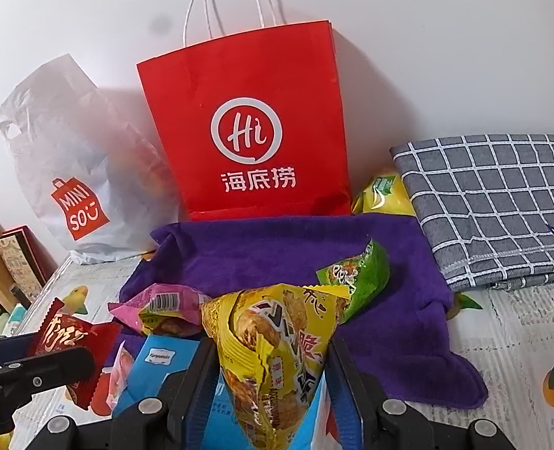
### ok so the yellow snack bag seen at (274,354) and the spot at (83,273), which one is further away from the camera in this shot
spot at (83,273)

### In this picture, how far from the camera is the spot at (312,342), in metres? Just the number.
0.104

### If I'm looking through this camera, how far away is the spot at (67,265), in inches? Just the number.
19.1

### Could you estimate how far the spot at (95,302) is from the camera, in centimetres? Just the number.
38.2

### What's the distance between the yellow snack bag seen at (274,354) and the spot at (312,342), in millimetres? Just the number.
20

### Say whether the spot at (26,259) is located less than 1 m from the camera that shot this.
Yes

